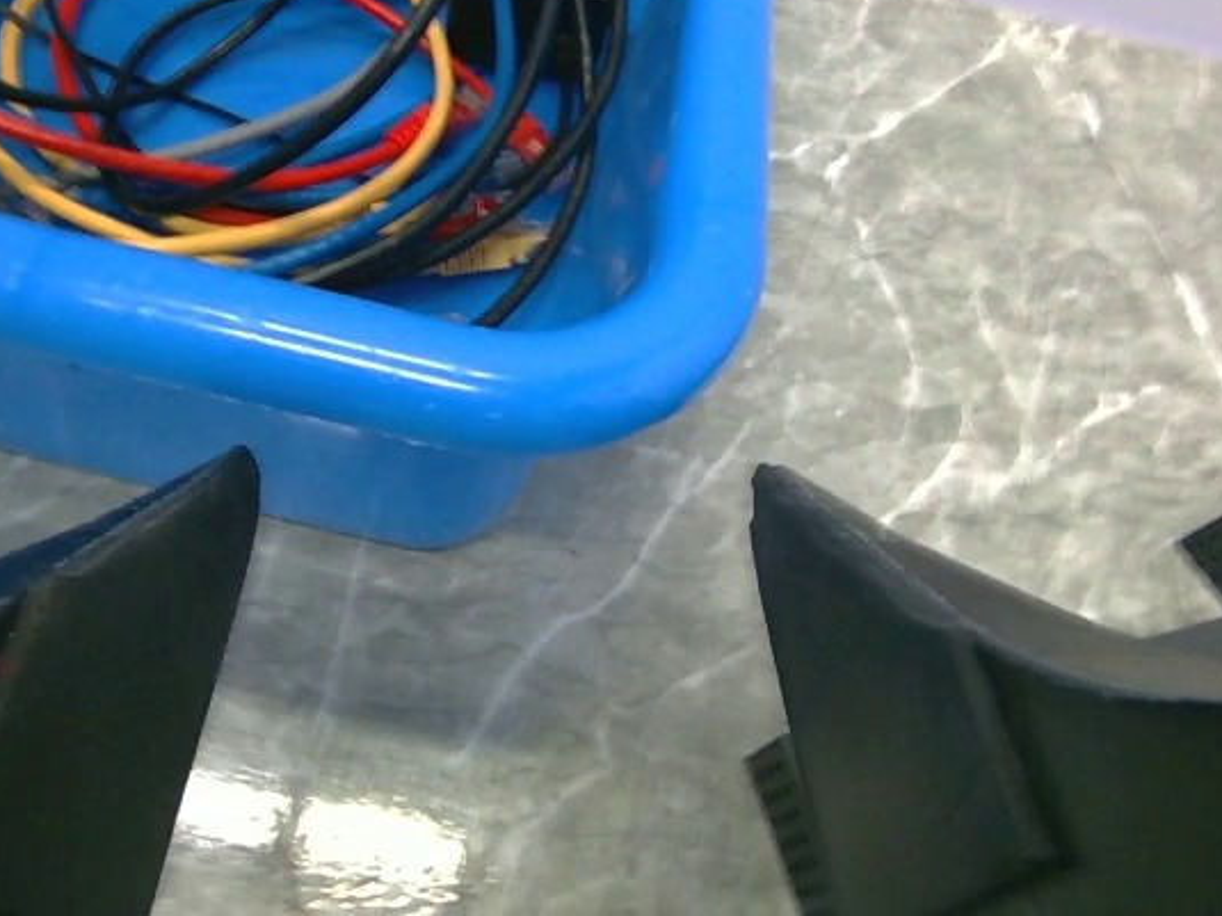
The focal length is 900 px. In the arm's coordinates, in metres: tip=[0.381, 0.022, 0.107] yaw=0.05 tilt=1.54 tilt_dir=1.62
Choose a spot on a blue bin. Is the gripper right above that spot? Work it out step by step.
Blue bin: pixel (398, 423)
Where the gripper would land: (500, 479)
Gap right in the image ≈ -0.016 m
Gap up in the image ≈ -0.009 m, after correcting for the viewing angle (in raw pixels, the point is above the landing spot)
Image right, in the arm's axes = (cos(yaw), sin(yaw)) = (cos(0.05), sin(0.05)) = (0.999, 0.050)
Image up, in the arm's axes = (-sin(yaw), cos(yaw)) = (-0.050, 0.999)
Move = gap right · image right + gap up · image up = -0.016 · (0.999, 0.050) + (-0.009) · (-0.050, 0.999) = (-0.016, -0.010) m
Goal = tip + move = (0.381, 0.022) + (-0.016, -0.010) = (0.365, 0.012) m
Length of the move = √((-0.016)² + (-0.010)²) = 0.019 m
Lined up (within 0.02 m)? 0.019 < 0.02, so yes
